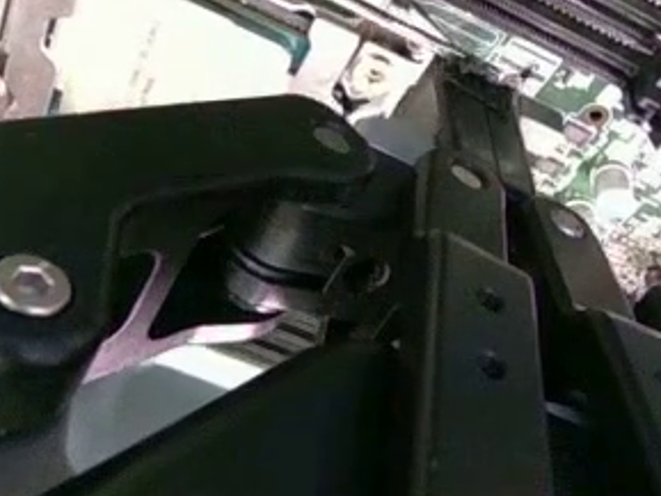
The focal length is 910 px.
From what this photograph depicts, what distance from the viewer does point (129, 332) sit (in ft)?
0.323

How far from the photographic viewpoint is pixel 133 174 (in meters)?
0.091

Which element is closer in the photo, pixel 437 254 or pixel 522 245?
pixel 437 254

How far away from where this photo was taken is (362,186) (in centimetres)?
11.4

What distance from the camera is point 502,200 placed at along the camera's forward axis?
12.4 cm

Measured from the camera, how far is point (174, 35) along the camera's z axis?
0.560 feet

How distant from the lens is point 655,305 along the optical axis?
0.120 metres

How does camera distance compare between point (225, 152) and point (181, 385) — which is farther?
point (181, 385)

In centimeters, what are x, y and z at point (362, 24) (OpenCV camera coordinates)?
(0.6, -4.3, 16.9)

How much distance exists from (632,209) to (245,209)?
109mm

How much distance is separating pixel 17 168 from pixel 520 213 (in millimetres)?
71

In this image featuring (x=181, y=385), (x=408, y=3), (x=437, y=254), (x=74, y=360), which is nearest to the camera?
(x=74, y=360)

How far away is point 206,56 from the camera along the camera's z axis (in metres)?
0.174

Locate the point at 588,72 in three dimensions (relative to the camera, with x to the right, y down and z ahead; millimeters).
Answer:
(49, -33, 166)

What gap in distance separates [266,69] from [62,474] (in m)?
0.112

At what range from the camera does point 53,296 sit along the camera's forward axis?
0.075 m

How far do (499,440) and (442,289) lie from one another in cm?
1.9

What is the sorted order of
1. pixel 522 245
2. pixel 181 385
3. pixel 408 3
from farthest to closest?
1. pixel 181 385
2. pixel 408 3
3. pixel 522 245

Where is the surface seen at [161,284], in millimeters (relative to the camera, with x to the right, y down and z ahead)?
(-18, 4, 101)

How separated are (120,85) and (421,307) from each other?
114mm

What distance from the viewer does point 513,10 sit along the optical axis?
0.158m
